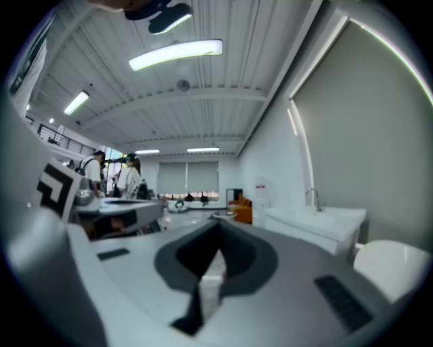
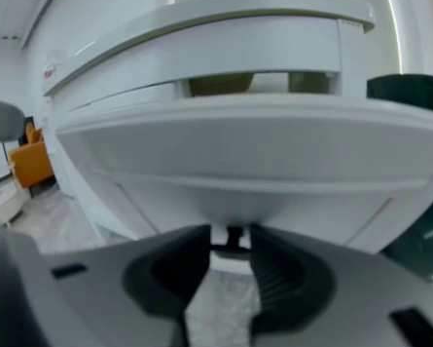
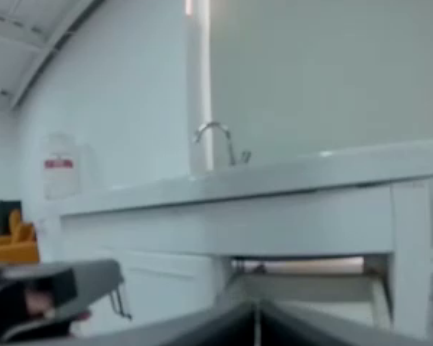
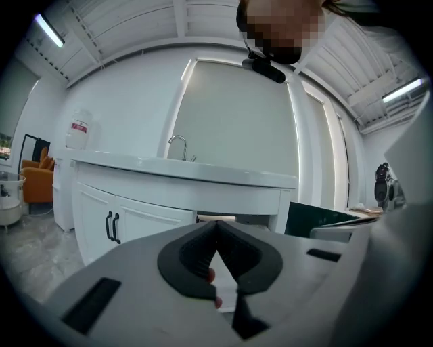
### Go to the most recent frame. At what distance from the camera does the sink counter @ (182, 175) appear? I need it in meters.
~0.28 m

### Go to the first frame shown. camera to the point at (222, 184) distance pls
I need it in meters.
~4.63 m

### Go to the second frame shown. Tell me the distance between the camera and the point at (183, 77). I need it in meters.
~0.22 m

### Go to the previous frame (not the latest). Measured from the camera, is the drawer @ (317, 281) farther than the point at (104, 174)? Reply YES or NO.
NO

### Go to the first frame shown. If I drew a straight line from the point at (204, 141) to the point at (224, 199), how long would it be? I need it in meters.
~2.72 m

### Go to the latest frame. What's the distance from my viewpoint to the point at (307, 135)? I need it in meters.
~0.97 m

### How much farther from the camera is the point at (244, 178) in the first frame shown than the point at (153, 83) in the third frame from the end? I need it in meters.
3.89 m

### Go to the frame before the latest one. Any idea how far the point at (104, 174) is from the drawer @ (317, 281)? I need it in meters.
~1.41 m

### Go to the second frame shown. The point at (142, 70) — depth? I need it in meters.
~0.23 m

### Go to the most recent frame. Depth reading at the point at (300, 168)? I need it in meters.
~1.05 m

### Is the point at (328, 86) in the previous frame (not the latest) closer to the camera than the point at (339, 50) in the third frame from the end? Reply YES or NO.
NO

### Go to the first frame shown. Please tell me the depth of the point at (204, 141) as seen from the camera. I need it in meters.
~3.38 m

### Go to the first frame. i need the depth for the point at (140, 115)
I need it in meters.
~2.06 m

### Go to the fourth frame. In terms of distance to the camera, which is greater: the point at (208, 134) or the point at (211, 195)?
the point at (208, 134)

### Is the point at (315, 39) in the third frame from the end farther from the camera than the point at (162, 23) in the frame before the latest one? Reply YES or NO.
NO

